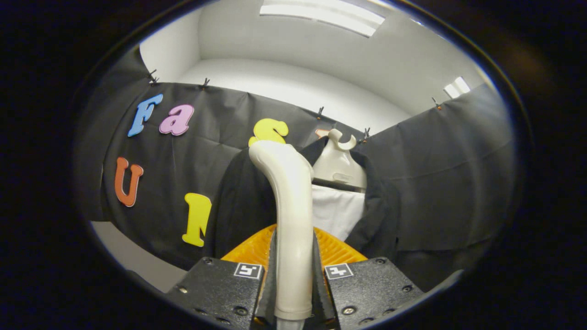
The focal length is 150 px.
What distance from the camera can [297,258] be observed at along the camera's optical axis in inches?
3.48

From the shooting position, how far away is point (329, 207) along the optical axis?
0.776ft

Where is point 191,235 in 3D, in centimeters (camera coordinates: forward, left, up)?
(46.6, 48.5, -35.9)

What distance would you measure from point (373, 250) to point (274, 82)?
1.204m

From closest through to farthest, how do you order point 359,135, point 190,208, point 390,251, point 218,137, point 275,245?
point 275,245 → point 390,251 → point 190,208 → point 218,137 → point 359,135

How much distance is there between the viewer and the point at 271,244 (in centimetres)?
9.6

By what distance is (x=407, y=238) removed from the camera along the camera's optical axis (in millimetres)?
395

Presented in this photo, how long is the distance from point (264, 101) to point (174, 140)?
578mm

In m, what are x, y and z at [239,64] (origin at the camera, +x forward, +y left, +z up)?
(0.858, 0.486, 0.985)

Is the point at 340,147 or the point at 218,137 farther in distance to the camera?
the point at 218,137

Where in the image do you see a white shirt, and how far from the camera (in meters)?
(337,210), 0.237 meters

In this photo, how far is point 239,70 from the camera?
0.839 m

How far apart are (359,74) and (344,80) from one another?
0.681 ft

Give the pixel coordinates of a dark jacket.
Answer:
(243,202)

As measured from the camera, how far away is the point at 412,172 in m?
0.497

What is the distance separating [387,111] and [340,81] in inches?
25.29

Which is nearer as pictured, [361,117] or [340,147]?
[340,147]

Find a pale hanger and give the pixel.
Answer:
(338, 162)

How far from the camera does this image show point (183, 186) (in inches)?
20.35

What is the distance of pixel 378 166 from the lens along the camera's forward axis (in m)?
0.711

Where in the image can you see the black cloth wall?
(440, 184)
